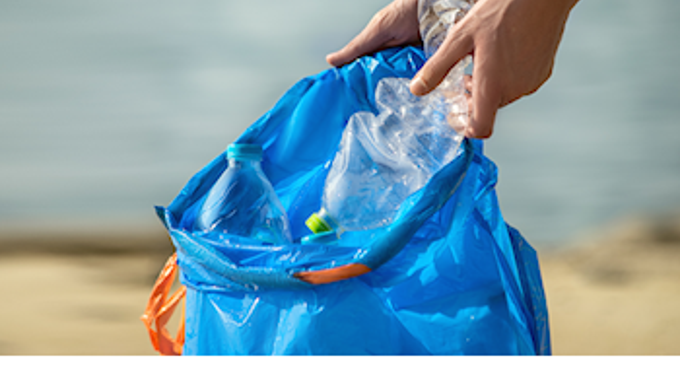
Operator: Less than 30 centimetres between the lens and the blue plastic garbage bag @ (393, 265)?
Robot: No
Operator: How far is the surface at (366, 290) from where the picture was taken? (in centimetres) Round it. Say it as you would aloud.
Robot: Seventy centimetres
Operator: Can you tell if the surface at (426, 271) is more than 180 centimetres away from the camera?
Robot: No
Operator: What distance separates the surface at (243, 290) from the camera? (in centimetres) Round it. Say it as you would aloud.
Robot: Seventy-three centimetres
Operator: Camera distance of the surface at (498, 88)? (in centimetres) Round it. Say it as you would aloud.
Robot: Seventy-five centimetres
Operator: In the actual world, the blue plastic garbage bag @ (393, 265) is how far from the surface at (366, 290)? (in centimetres) Round it. Say it as you would aloud.
Robot: Four centimetres
